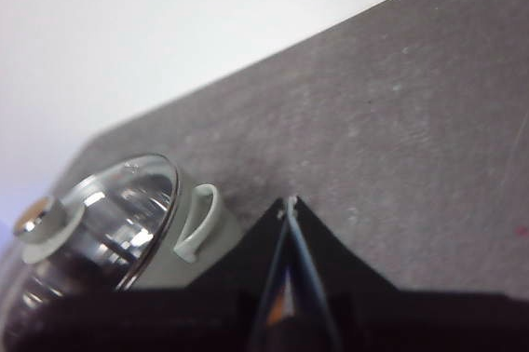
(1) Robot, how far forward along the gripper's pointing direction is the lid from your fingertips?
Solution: 30.0 cm
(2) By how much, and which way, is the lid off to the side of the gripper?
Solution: left: 20.6 cm
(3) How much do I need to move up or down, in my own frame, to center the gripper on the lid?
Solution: down: 22.6 cm
